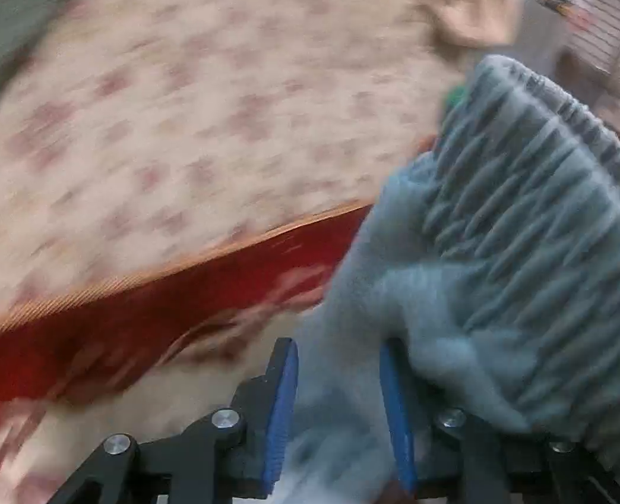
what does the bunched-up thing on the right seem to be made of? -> soft, fuzzy fabric
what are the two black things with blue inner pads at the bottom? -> they're the fingers of the gripper.
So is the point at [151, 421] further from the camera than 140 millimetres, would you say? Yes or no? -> Yes.
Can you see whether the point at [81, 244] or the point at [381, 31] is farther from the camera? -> point at [381, 31]
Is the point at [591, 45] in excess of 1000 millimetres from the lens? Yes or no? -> Yes.
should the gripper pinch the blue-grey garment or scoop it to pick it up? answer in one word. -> pinch
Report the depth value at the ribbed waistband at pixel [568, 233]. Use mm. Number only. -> 62
